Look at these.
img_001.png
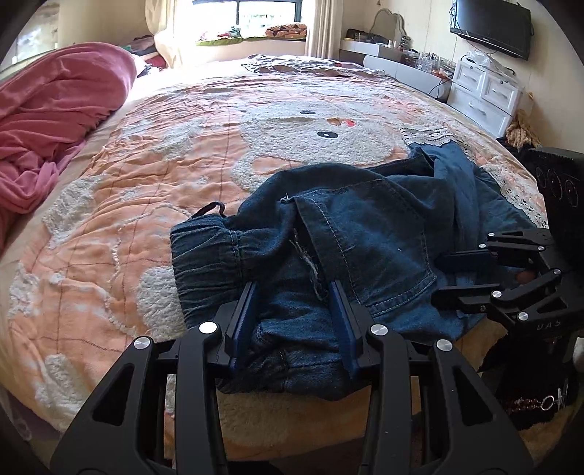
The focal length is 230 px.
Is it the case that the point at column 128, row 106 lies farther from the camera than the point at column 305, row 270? Yes.
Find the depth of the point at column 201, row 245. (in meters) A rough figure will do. Approx. 0.11 m.
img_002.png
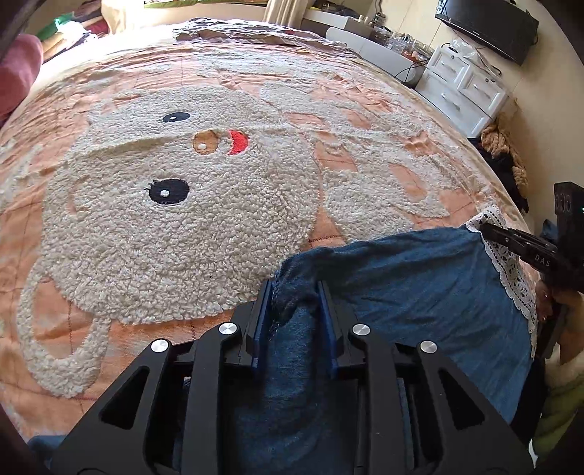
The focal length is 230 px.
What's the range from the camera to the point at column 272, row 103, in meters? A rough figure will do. Approx. 0.24 m.
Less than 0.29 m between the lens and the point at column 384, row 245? Yes.
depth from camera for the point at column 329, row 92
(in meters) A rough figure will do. Approx. 0.32 m.
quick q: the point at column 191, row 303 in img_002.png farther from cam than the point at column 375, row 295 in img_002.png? No.
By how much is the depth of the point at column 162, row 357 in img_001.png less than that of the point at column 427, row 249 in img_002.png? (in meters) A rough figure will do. 0.09 m.
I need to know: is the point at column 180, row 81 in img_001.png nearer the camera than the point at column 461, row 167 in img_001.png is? No.
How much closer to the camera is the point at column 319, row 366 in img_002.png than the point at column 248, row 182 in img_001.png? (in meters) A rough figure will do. 0.14 m.
